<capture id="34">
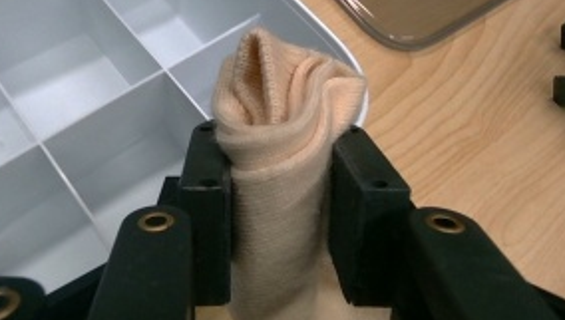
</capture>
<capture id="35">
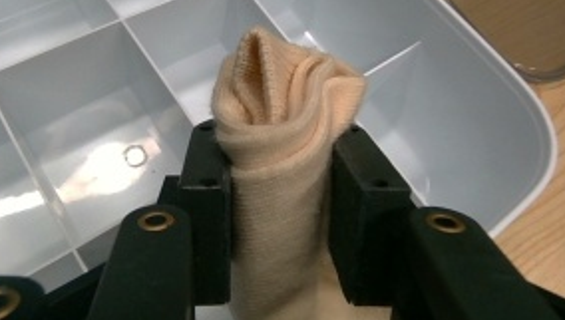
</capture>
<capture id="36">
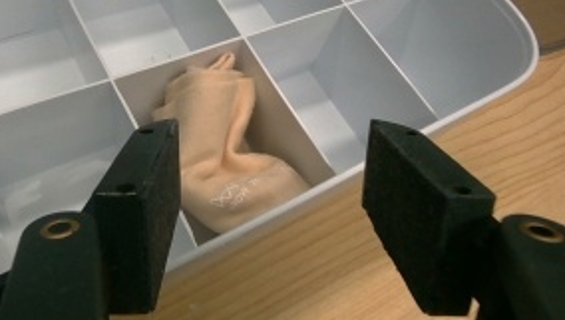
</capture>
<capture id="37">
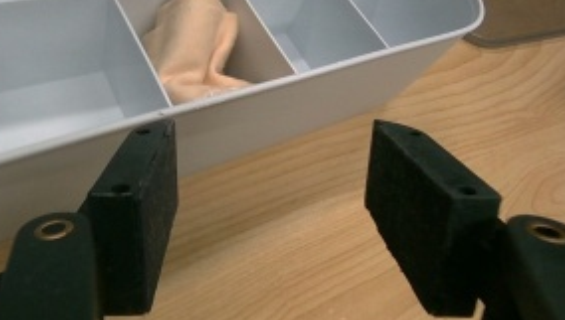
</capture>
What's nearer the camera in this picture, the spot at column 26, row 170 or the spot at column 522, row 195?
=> the spot at column 26, row 170
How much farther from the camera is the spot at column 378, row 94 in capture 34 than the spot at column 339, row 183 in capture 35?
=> 19.5 centimeters
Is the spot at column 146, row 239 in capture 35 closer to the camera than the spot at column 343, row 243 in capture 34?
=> yes
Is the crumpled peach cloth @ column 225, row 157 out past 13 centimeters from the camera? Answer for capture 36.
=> yes
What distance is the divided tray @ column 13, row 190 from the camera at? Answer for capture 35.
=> 19.3 centimeters
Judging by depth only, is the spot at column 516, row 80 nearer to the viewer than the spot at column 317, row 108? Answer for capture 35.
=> no
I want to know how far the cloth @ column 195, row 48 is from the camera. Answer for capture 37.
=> 18.4 centimeters
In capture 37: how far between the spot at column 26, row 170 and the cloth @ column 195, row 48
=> 9.2 centimeters
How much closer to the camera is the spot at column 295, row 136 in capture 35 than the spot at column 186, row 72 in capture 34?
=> 11.8 centimeters
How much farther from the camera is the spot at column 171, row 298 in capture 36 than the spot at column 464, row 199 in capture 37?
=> 11.6 centimeters
